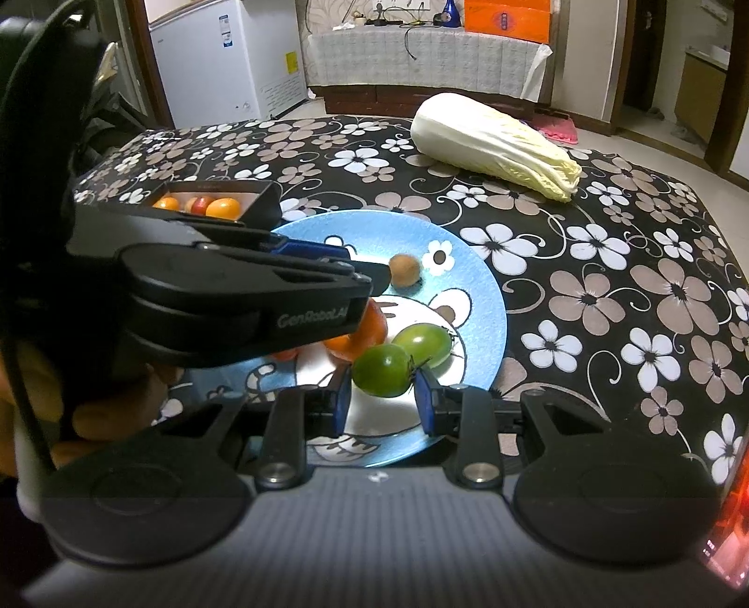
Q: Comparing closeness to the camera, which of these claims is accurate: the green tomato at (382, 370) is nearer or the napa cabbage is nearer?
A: the green tomato is nearer
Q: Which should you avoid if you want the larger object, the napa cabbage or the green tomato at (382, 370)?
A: the green tomato
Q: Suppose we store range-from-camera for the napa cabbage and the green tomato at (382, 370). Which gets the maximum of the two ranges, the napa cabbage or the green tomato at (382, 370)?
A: the napa cabbage
